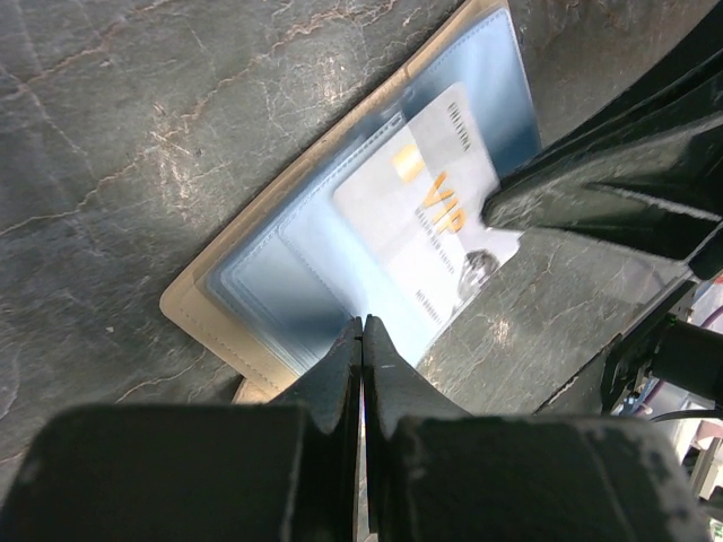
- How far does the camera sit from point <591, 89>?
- I'd say 22.8 centimeters.
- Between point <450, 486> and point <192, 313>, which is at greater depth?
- The farther one is point <192, 313>.
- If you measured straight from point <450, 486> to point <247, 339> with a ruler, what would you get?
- I get 11.0 centimeters.
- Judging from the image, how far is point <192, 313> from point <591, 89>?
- Roughly 22.3 centimeters in a straight line.
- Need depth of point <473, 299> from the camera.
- Approximately 21.7 centimeters.
